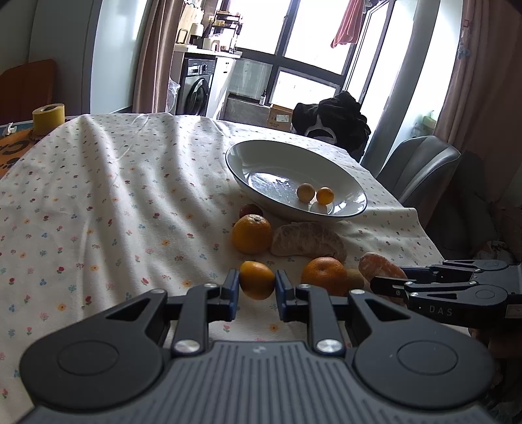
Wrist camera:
Question: Distance from camera: which is greater, the larger orange near (327, 273) or the brownish round fruit near (251, 208)?
Answer: brownish round fruit

Question: Check whether the small orange fruit near (253, 230) measures more than 20 millimeters from side to side. Write 1 for yes and 0 for no.
Answer: 1

